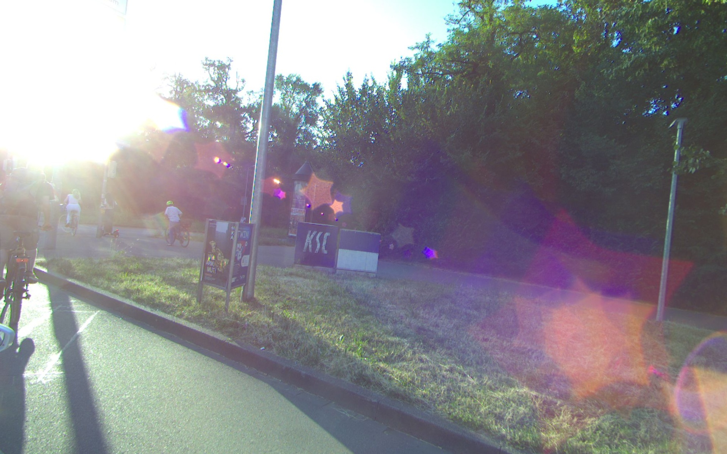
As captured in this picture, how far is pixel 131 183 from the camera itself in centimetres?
4424

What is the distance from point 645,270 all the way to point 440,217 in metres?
7.41

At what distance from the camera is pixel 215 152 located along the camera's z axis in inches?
1747

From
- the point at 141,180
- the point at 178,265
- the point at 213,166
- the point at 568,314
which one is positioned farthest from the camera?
the point at 213,166

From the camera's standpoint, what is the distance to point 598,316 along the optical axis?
7.91 metres

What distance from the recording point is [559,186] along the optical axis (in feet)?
48.2

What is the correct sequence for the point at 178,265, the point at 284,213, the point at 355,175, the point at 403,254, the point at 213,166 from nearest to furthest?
the point at 178,265
the point at 403,254
the point at 355,175
the point at 213,166
the point at 284,213

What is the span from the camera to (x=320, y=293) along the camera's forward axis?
23.0 ft

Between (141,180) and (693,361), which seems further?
(141,180)

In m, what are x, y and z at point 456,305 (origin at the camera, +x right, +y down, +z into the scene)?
(1.78, 1.29, 7.29)

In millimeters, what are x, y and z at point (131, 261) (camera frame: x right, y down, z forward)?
(-5271, 520, 8450)

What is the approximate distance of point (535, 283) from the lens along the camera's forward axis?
14.9 m

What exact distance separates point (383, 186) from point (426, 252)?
3.82 metres

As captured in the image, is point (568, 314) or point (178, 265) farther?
point (178, 265)

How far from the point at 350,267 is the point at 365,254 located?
1.85 ft

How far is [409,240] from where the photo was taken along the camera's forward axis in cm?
1728

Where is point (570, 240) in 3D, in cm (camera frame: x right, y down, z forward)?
(763, 10, 1392)

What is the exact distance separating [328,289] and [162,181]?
39870mm

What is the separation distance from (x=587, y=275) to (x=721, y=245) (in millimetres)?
3827

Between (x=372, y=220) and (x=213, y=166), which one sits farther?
(x=213, y=166)

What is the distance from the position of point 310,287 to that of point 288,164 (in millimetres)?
50298

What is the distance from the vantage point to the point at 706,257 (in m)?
11.5

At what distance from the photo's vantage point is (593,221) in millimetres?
13480
